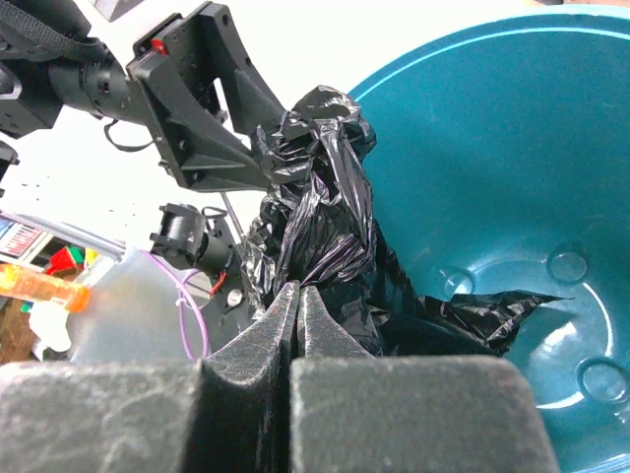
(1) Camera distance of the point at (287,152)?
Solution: 0.212 m.
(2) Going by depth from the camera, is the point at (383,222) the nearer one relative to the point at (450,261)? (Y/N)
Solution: Y.
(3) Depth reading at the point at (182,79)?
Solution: 0.261 m.
